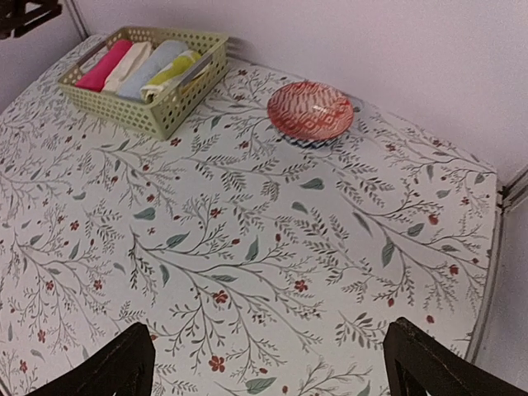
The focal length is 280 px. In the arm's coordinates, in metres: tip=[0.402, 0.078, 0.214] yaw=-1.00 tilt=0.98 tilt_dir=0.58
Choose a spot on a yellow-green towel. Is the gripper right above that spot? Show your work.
Yellow-green towel: at (173, 72)
Going straight down, the gripper lands at: (273, 344)
Gap right in the picture: about -0.142 m
Gap up in the picture: about 0.367 m
Picture right, in the arm's axes = (cos(yaw), sin(yaw)) = (cos(-1.00), sin(-1.00)) = (0.540, -0.841)
Picture up, in the arm's axes = (-sin(yaw), cos(yaw)) = (0.841, 0.540)
Move = gap right * picture right + gap up * picture up = -0.142 * (0.540, -0.841) + 0.367 * (0.841, 0.540) = (0.232, 0.318) m
New position = tip + move = (0.402, 0.078) + (0.232, 0.318) = (0.634, 0.396) m
Length of the move = sqrt(0.232^2 + 0.318^2) = 0.394 m
Lined up (within 0.02 m)? 0.394 >= 0.02, so no
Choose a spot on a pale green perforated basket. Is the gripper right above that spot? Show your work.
Pale green perforated basket: at (157, 119)
Going straight down, the gripper lands at: (273, 344)
Gap right in the picture: about -0.154 m
Gap up in the picture: about 0.281 m
Picture right, in the arm's axes = (cos(yaw), sin(yaw)) = (cos(-1.00), sin(-1.00)) = (0.540, -0.841)
Picture up, in the arm's axes = (-sin(yaw), cos(yaw)) = (0.841, 0.540)
Move = gap right * picture right + gap up * picture up = -0.154 * (0.540, -0.841) + 0.281 * (0.841, 0.540) = (0.153, 0.281) m
New position = tip + move = (0.402, 0.078) + (0.153, 0.281) = (0.555, 0.359) m
Length of the move = sqrt(0.153^2 + 0.281^2) = 0.320 m
Lined up (within 0.02 m)? 0.320 >= 0.02, so no
